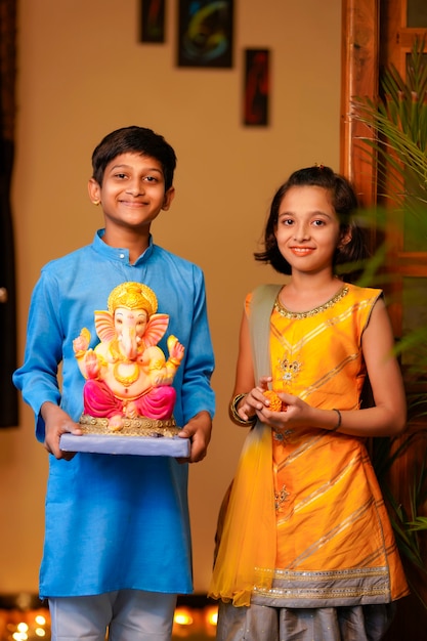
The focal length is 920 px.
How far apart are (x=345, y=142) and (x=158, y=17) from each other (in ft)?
5.29

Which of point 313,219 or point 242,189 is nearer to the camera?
point 313,219

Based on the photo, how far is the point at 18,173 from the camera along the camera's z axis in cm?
409

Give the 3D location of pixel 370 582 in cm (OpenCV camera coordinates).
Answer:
(38, 64, 226)

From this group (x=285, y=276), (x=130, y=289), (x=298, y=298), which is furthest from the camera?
(x=285, y=276)

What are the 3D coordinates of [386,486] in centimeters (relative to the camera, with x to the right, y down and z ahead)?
(51, 49, 273)

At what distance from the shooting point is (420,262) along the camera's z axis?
2893 millimetres

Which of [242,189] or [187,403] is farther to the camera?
[242,189]

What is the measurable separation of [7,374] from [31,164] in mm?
950

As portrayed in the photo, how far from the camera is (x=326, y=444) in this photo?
2305 mm

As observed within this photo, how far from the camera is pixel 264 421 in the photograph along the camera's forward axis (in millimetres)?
2227

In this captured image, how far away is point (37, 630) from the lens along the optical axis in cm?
358

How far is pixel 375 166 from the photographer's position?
2.81 meters

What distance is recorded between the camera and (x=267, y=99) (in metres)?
4.09

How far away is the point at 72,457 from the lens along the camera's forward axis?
2.04 metres

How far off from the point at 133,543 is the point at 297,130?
96.3 inches

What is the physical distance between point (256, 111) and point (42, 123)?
95 cm

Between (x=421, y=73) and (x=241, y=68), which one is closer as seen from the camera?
(x=421, y=73)

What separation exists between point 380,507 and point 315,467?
21 cm

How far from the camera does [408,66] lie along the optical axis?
9.44 ft

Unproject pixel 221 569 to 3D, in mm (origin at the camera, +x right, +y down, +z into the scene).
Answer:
(21, 627, 2318)

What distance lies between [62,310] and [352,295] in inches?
29.6

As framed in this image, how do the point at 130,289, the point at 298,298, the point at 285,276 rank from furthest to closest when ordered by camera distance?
the point at 285,276, the point at 298,298, the point at 130,289
